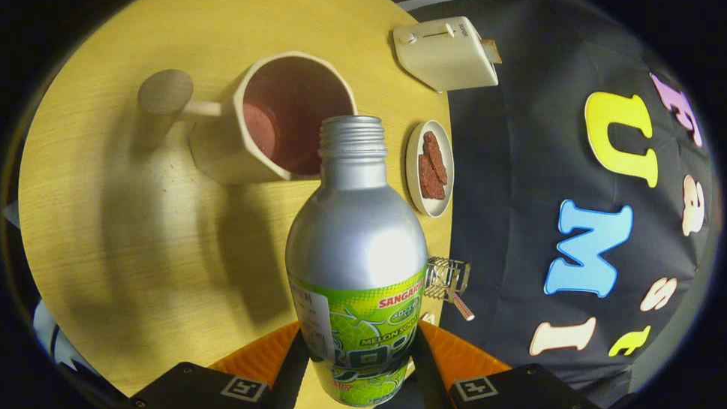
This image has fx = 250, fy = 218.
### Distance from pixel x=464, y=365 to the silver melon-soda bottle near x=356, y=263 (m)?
It's about 0.075 m.

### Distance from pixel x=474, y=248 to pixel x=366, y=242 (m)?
It's about 0.723 m.

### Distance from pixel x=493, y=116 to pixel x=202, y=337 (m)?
It's about 0.849 m.

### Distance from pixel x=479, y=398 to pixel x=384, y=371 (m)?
It's about 0.060 m.

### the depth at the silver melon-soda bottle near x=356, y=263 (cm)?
Estimated at 8.1 cm.

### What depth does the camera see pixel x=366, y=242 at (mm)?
Roughly 83 mm from the viewpoint.

